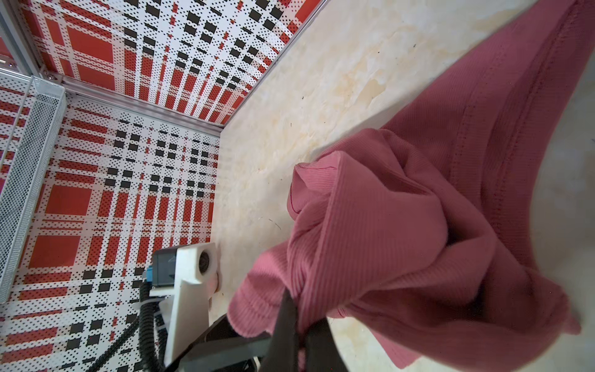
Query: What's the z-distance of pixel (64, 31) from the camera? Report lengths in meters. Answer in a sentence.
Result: In this image, the depth of pixel (64, 31) is roughly 0.44 m.
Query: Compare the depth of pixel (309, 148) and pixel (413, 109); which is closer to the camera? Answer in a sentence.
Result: In the depth comparison of pixel (309, 148) and pixel (413, 109), the closer one is pixel (413, 109).
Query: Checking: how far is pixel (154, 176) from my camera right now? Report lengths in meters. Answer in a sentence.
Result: From the viewpoint of this photo, pixel (154, 176) is 0.67 m away.
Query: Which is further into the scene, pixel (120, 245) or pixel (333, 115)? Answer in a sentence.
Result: Out of pixel (120, 245) and pixel (333, 115), the one further from the camera is pixel (120, 245).
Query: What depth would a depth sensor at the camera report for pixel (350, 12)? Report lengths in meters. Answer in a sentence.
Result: From the lens, pixel (350, 12) is about 0.31 m away.
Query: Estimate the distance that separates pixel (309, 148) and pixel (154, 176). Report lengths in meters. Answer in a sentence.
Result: Going straight from pixel (309, 148) to pixel (154, 176) covers 0.59 m.
